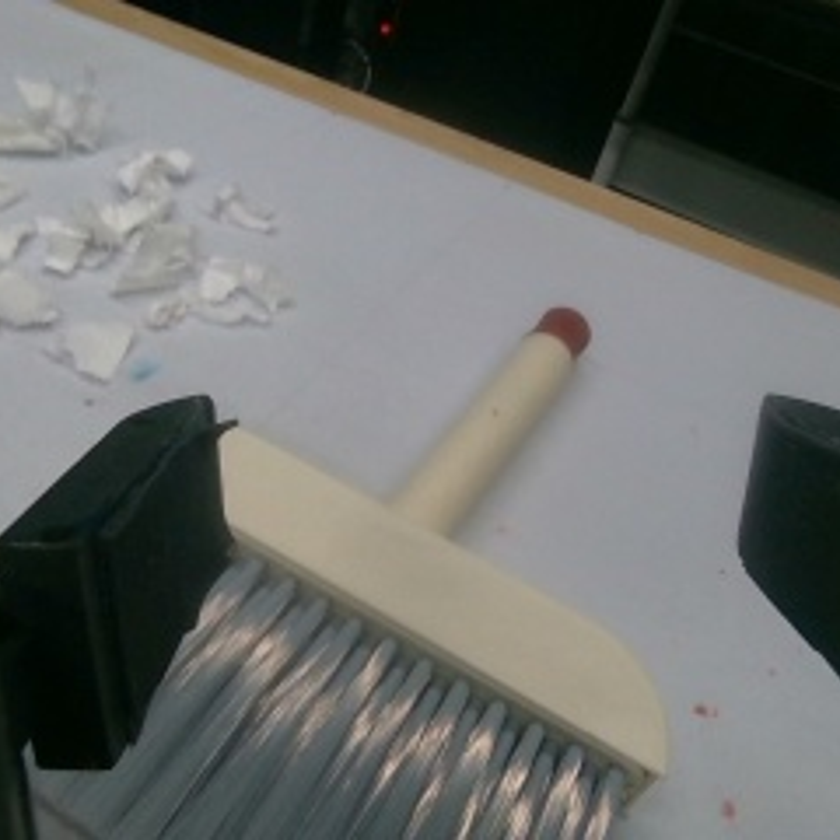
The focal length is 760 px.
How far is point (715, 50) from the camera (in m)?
1.46
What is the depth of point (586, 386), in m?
0.31
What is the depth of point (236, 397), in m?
0.26
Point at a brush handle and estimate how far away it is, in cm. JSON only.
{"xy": [442, 491], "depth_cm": 22.3}
